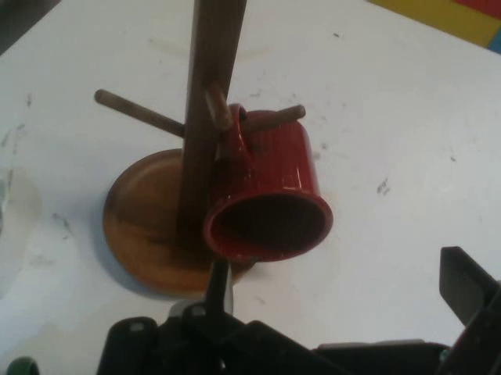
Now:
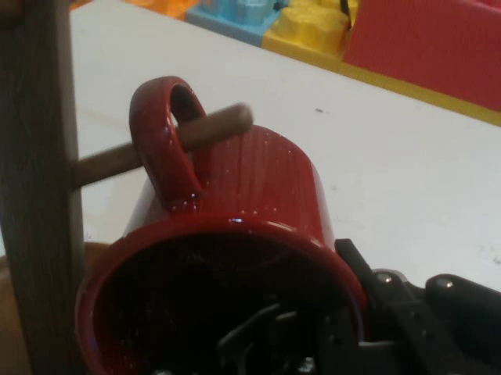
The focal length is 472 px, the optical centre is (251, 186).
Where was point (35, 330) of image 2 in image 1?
[187, 203]
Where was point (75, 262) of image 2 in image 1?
[213, 172]
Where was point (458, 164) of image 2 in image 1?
[441, 80]
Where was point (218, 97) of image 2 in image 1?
[259, 22]
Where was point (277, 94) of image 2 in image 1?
[306, 17]
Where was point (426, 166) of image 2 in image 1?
[416, 82]
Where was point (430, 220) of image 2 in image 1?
[412, 128]
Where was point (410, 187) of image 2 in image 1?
[402, 101]
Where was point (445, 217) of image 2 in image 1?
[423, 125]
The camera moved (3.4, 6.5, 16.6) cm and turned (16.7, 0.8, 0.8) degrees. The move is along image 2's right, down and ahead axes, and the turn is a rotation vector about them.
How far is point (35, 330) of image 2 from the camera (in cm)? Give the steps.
In image 1: (187, 203)
Lens distortion: small
Corrected for the turn = (187, 203) rotated by (-16.7, -0.8, -0.8) degrees = (178, 348)
Parallax in x = 178 - 35 = 143 px
Pixels from centre = 178 - 251 = -73 px
Depth = (focal length * move right - pixels from centre * move ahead) / parallax = (472 * 3.4 - (-73) * 16.6) / 143 = (1604.8 - (-1211.8)) / 143 = 2816.6 / 143 = 19.7 cm
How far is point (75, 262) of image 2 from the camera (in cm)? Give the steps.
In image 1: (213, 172)
Lens distortion: small
Corrected for the turn = (213, 172) rotated by (-16.7, -0.8, -0.8) degrees = (206, 313)
Parallax in x = 206 - 75 = 131 px
Pixels from centre = 206 - 251 = -45 px
Depth = (focal length * move right - pixels from centre * move ahead) / parallax = (472 * 3.4 - (-45) * 16.6) / 131 = (1604.8 - (-747)) / 131 = 2351.8 / 131 = 18.0 cm
